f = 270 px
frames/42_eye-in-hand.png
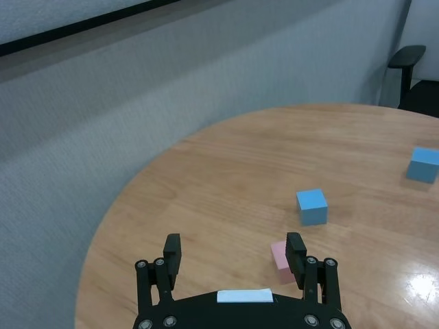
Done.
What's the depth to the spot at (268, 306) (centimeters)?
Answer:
roughly 10.0 cm
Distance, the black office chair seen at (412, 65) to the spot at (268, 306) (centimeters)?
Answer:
roughly 117.6 cm
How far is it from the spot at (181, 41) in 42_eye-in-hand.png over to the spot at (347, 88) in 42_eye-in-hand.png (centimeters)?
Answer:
roughly 77.5 cm
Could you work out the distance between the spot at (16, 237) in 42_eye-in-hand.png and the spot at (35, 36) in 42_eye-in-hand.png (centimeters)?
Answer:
roughly 28.0 cm
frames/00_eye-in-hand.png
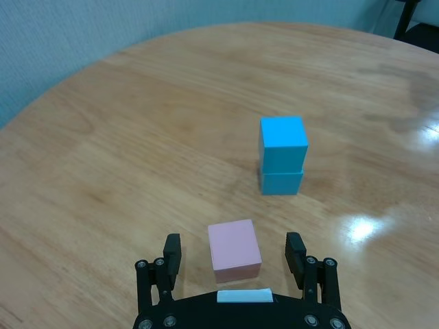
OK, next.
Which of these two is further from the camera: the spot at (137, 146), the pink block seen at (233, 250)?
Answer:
the spot at (137, 146)
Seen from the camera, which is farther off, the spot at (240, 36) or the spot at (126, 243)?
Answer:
the spot at (240, 36)
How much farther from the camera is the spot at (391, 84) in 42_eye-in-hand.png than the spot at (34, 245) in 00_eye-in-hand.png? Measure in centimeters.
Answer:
102.7 cm
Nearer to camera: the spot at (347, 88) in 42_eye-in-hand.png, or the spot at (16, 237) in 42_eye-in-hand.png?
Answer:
the spot at (16, 237) in 42_eye-in-hand.png
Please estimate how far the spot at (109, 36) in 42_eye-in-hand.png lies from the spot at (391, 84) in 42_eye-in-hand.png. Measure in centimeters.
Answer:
roughly 129.7 cm
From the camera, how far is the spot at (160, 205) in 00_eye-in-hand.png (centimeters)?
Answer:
roughly 22.4 cm
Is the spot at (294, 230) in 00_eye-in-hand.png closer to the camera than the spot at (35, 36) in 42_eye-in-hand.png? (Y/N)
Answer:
Y
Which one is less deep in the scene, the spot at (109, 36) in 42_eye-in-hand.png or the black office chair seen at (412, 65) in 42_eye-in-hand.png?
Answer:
the spot at (109, 36) in 42_eye-in-hand.png
